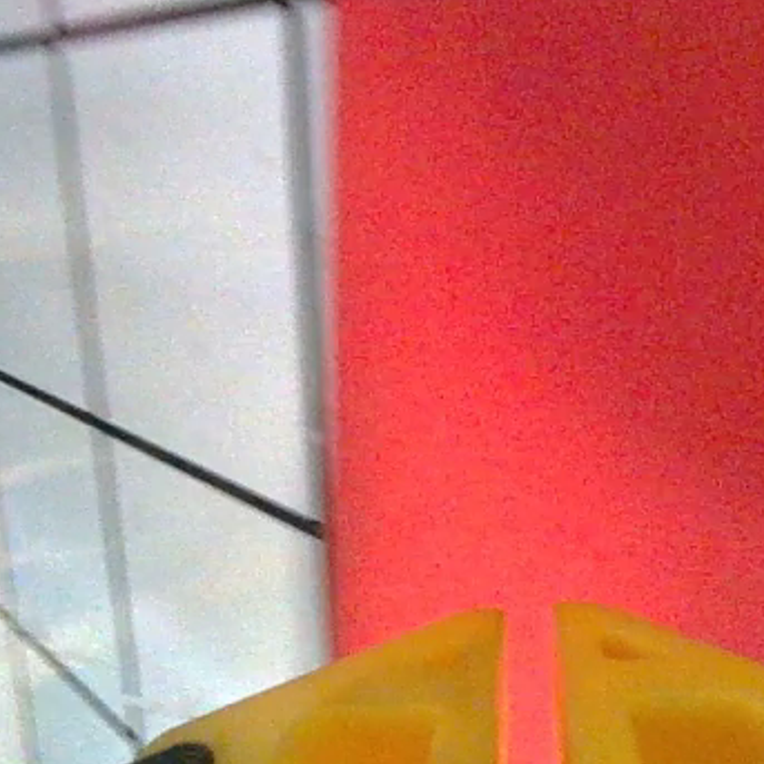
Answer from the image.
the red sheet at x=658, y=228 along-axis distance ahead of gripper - 1.4 in
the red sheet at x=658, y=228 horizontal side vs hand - Right
